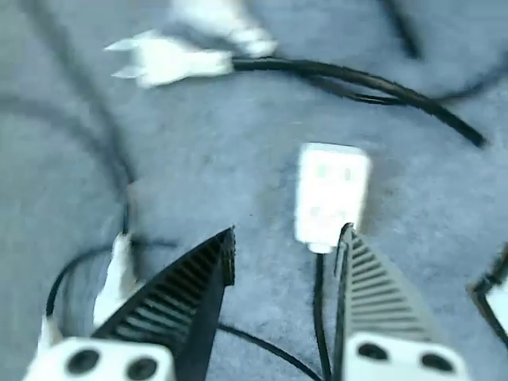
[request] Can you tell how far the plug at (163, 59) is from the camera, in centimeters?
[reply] Estimated at 16.3 centimeters.
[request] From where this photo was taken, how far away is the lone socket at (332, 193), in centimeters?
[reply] Roughly 17.0 centimeters from the viewpoint.
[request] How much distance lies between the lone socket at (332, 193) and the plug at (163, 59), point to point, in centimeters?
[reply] roughly 9.9 centimeters
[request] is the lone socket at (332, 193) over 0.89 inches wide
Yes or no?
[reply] Yes.
